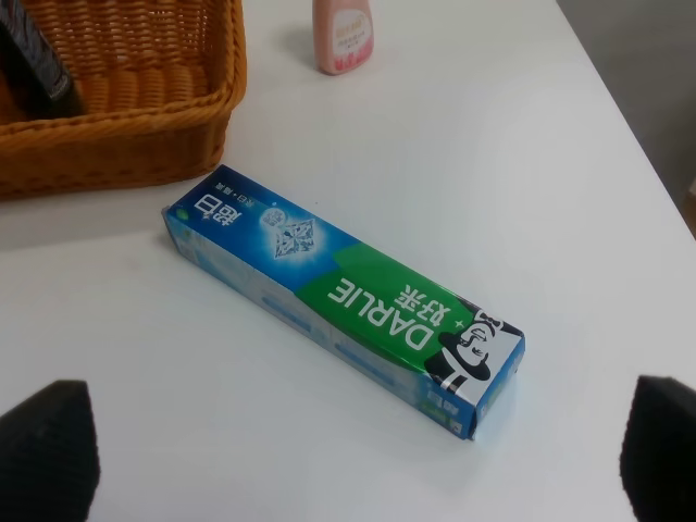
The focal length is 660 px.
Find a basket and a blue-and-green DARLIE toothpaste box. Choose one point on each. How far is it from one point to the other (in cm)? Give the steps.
Basket: at (158, 65), depth ≈ 56.2 cm
Blue-and-green DARLIE toothpaste box: at (446, 356), depth ≈ 36.1 cm
Offset across the image ≈ 30.4 cm
Depth offset = 56.2 − 36.1 = 20.1 cm
Total distance = √(offset across the image² + depth offset²) = √(30.4² + 20.1²) = 36.4 cm
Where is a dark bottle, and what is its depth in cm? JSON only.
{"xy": [41, 86], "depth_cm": 48.1}
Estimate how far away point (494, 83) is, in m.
0.56
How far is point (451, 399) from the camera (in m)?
0.35
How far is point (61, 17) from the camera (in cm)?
53.4
